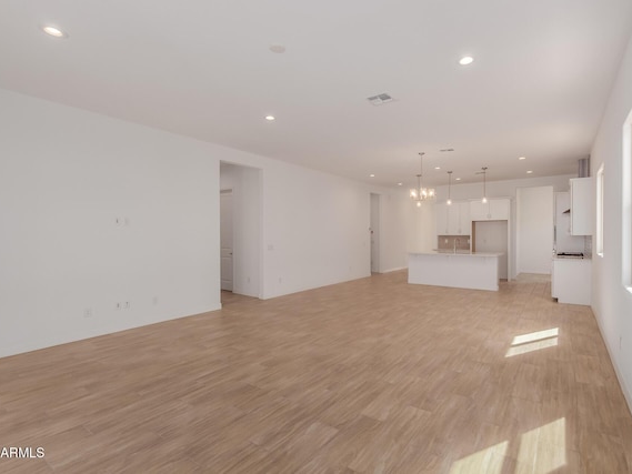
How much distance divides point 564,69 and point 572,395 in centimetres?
307

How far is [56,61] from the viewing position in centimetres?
326

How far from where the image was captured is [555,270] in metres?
6.58

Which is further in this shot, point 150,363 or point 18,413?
point 150,363

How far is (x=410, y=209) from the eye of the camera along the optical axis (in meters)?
12.8

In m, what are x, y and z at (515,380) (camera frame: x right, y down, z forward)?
(1.90, 1.36, 3.14)

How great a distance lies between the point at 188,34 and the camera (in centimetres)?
277

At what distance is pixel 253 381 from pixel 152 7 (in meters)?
3.19

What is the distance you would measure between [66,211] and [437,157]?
6475 millimetres

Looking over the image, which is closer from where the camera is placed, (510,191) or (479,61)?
(479,61)

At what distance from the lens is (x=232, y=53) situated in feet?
10.0

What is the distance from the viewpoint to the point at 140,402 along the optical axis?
9.27 feet

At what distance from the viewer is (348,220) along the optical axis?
987cm

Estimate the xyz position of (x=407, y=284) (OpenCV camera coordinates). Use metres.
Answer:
(2.47, 1.29, 8.96)

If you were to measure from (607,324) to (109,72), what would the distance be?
632 cm

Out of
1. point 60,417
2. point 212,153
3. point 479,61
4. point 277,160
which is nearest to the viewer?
point 60,417

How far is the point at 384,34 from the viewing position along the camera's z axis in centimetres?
273

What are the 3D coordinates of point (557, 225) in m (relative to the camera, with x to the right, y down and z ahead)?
(6.53, -0.30, 8.93)

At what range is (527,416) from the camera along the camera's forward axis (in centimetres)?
251

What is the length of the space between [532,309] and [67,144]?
779cm

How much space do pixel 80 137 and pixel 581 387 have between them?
6.38m

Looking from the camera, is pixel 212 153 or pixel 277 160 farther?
pixel 277 160

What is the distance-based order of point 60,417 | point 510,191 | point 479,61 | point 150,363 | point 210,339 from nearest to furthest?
1. point 60,417
2. point 479,61
3. point 150,363
4. point 210,339
5. point 510,191
